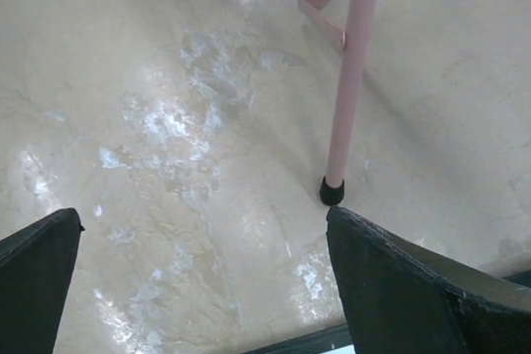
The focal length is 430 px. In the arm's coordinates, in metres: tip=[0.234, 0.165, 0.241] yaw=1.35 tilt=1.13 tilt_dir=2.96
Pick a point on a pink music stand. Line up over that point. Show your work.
Pink music stand: at (349, 39)
Going straight down, the gripper lands at: (225, 279)
Gap right in the picture ≈ 0.078 m
Gap up in the picture ≈ 0.121 m
Picture right, in the arm's axes = (cos(yaw), sin(yaw)) = (cos(1.35), sin(1.35)) = (0.219, 0.976)
Picture up, in the arm's axes = (-sin(yaw), cos(yaw)) = (-0.976, 0.219)
Move = gap right · picture right + gap up · picture up = 0.078 · (0.219, 0.976) + 0.121 · (-0.976, 0.219) = (-0.101, 0.103) m
New position = tip + move = (0.234, 0.165) + (-0.101, 0.103) = (0.133, 0.268) m
Length of the move = √((-0.101)² + 0.103²) = 0.144 m
Already lined up (within 0.02 m)? 0.144 ≥ 0.02, so no
